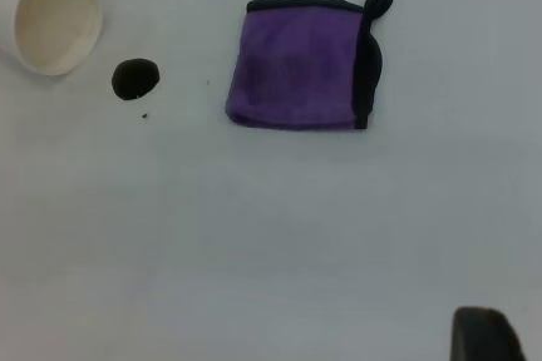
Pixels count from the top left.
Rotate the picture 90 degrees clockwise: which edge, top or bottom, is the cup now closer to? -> Top.
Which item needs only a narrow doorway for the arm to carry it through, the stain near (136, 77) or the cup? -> The stain.
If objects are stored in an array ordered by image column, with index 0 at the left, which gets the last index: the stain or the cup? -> The stain.
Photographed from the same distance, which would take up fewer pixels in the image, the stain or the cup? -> The stain.
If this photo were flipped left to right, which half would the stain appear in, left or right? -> Right.
